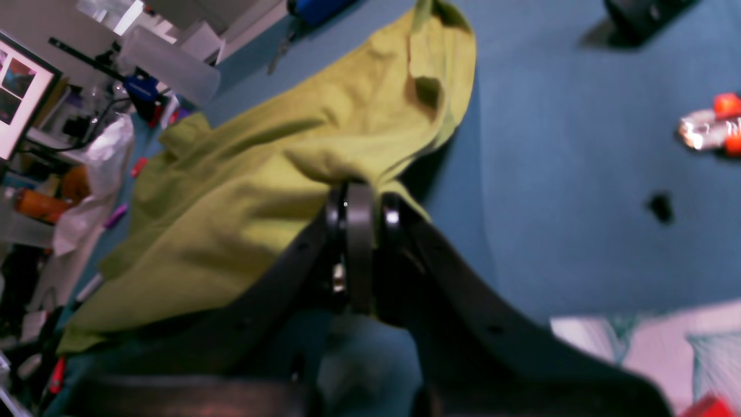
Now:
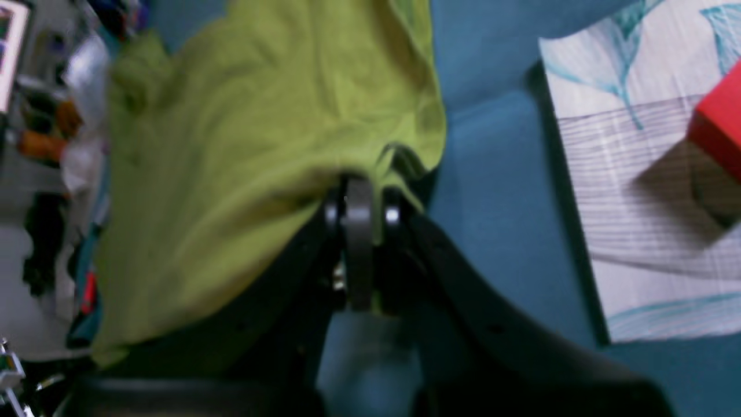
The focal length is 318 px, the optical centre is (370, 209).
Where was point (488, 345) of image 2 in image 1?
on the gripper
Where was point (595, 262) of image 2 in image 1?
out of view
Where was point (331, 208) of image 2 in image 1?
on the gripper
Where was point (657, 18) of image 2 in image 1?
[643, 333]
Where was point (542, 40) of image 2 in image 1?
[553, 313]
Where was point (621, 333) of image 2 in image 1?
out of view
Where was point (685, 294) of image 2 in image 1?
out of view
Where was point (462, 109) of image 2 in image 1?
hidden
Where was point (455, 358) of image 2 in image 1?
on the gripper
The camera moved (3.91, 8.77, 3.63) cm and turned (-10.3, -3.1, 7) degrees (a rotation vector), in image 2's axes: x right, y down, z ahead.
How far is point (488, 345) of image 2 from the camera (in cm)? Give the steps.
In image 1: it moves with the camera, so can't triangulate
Depth by eye: about 5.4 cm
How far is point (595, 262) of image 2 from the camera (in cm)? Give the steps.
In image 1: out of view, so can't triangulate
Depth by eye: about 12.1 cm
